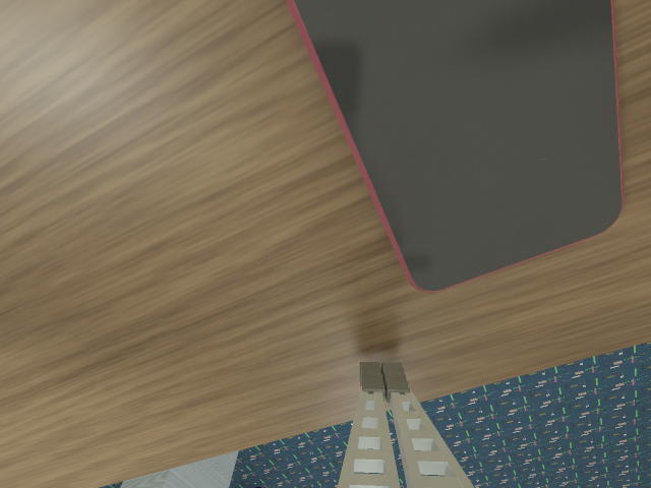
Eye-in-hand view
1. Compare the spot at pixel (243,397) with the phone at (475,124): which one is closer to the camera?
The phone at (475,124).
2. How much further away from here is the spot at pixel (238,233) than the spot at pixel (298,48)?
1.1 inches.
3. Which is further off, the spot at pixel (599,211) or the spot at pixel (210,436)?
The spot at pixel (210,436).
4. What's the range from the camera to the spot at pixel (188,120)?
3.9 inches.
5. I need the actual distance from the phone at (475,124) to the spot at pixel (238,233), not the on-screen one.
3.6 inches.
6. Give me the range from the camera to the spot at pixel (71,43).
3.6 inches.
